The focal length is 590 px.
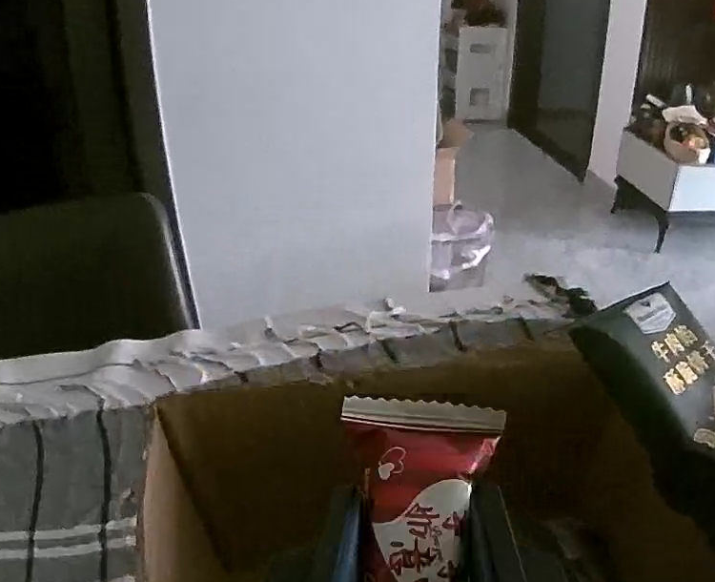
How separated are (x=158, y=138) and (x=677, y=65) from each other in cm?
203.6

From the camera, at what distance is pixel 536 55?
304.4cm

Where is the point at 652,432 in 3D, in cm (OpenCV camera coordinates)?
(7.1, 3.3, 12.6)

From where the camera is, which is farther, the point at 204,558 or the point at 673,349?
the point at 204,558

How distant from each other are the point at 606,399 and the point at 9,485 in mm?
425

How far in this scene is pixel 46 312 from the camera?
1.786 feet

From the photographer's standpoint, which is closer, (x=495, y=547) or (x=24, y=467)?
(x=495, y=547)

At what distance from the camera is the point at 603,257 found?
81.04 inches

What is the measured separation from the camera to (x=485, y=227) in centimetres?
166.5

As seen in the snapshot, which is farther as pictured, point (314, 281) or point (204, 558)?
point (314, 281)

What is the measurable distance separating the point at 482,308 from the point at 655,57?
2.090m

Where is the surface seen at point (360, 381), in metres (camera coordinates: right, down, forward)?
(0.001, 0.038, 0.248)

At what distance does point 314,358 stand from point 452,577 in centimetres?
39.8

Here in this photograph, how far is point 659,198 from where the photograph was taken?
6.622ft

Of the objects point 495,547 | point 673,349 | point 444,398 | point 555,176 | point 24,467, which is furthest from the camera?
point 555,176

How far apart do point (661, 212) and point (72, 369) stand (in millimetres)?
2136

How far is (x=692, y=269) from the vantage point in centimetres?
200.4

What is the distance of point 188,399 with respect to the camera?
23.7 centimetres

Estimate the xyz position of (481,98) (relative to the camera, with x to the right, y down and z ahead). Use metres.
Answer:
(0.719, -1.161, 3.327)

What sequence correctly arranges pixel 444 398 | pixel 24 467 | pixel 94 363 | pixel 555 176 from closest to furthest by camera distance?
1. pixel 444 398
2. pixel 24 467
3. pixel 94 363
4. pixel 555 176

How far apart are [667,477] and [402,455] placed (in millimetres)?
64

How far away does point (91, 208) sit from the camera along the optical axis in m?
0.548

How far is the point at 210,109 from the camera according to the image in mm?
1158
